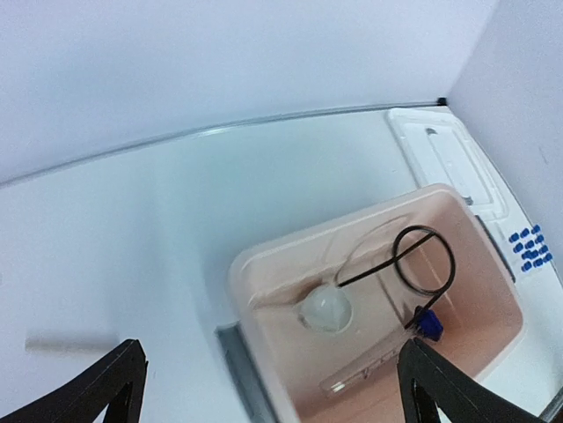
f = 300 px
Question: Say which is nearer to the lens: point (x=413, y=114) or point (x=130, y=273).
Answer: Point (x=130, y=273)

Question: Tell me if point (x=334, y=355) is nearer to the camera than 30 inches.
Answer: Yep

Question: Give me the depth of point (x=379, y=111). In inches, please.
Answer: About 24.0 inches

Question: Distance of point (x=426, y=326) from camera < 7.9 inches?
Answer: Nope

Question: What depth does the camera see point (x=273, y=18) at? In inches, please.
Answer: About 15.7 inches

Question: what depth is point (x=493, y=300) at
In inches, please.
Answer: About 11.0 inches

